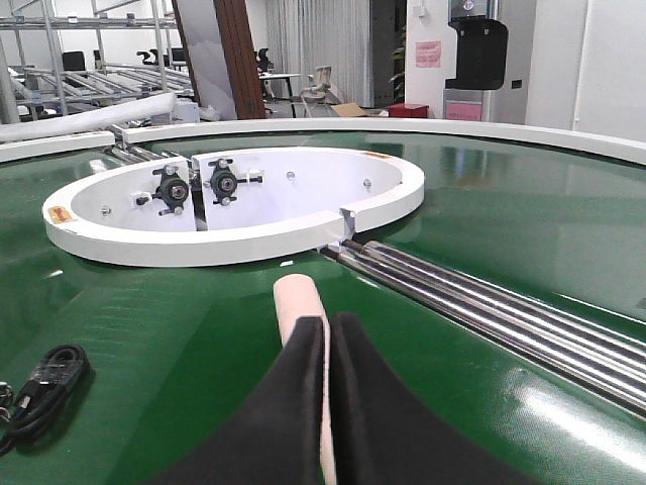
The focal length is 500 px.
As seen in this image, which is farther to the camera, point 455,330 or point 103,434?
point 455,330

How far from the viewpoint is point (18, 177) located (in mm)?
1119

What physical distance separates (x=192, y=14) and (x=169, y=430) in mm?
2028

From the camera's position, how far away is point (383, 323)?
0.484m

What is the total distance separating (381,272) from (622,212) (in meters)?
0.434

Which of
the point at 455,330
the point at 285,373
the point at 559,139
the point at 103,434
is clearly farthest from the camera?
the point at 559,139

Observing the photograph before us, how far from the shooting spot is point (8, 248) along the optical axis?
70.3cm

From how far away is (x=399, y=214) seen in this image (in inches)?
29.11

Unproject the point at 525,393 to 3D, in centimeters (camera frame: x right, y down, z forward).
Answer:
(15.1, 12.8, 38.1)

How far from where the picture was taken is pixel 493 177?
100.6cm

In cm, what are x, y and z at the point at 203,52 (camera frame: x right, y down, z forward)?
(-51.4, -72.7, 211.2)

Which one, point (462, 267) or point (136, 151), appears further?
point (136, 151)

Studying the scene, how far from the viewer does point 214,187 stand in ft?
3.611

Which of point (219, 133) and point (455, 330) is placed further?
point (219, 133)

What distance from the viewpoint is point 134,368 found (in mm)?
428

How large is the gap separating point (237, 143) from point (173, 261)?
910mm

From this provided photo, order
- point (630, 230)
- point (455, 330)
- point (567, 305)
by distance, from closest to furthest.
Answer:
point (455, 330) < point (567, 305) < point (630, 230)

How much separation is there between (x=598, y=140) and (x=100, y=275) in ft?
3.539

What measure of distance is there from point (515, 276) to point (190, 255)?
383mm

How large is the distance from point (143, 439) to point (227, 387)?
0.072m

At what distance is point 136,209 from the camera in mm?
978

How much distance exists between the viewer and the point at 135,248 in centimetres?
60.7

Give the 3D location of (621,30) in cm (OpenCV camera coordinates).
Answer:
(171.3, -112.4, 292.2)
